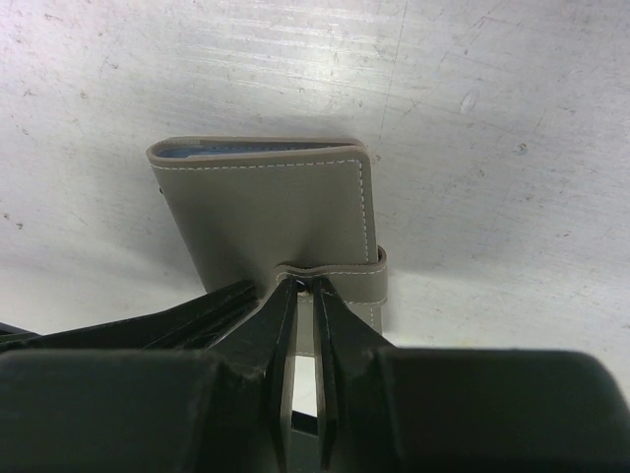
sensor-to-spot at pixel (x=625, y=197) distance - 114 mm
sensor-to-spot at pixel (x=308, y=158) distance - 115 mm
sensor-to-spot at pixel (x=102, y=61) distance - 126 mm
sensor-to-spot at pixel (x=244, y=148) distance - 133 mm
